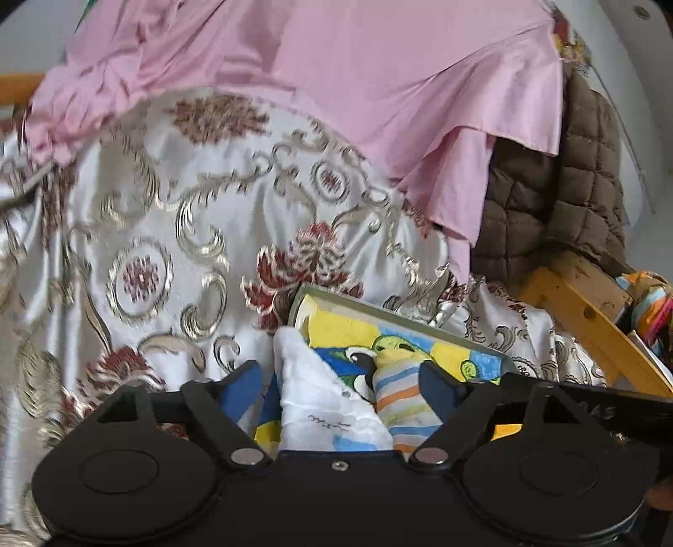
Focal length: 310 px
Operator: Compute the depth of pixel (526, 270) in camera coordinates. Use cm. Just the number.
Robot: 63.1
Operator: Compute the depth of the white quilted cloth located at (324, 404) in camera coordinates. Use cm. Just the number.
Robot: 20.8
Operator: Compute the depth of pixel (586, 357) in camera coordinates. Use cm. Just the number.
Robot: 42.0
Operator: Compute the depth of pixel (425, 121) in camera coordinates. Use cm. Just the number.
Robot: 72.8
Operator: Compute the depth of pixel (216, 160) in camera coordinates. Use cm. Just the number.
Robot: 33.6
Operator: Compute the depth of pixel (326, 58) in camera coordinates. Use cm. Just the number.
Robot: 62.8
